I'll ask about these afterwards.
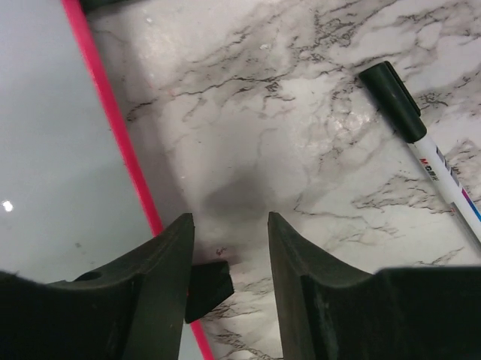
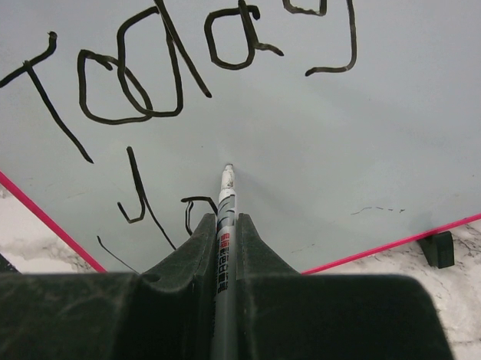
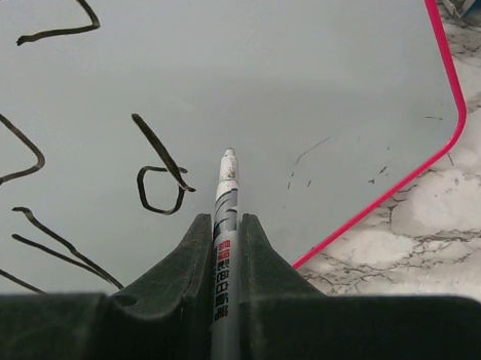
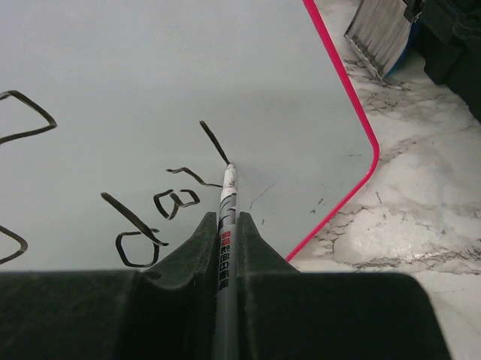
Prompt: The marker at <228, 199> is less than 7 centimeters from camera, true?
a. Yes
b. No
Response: b

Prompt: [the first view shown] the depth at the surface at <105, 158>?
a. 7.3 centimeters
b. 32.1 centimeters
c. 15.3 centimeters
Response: c

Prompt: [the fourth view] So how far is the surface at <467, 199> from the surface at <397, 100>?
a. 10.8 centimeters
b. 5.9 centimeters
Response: a

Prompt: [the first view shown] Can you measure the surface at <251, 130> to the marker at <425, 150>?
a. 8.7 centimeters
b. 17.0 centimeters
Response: a

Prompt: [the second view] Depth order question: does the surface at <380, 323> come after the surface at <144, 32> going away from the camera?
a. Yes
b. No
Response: b

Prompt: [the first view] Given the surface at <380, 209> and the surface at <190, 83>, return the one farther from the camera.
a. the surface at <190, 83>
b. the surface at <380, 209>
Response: b

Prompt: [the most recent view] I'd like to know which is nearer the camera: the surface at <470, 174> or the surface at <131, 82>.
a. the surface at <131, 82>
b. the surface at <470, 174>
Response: a

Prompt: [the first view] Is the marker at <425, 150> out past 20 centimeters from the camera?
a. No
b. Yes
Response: a

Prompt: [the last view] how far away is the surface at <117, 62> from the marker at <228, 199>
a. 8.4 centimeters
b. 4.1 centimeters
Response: a

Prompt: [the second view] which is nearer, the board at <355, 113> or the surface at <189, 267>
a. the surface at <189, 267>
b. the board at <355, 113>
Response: a

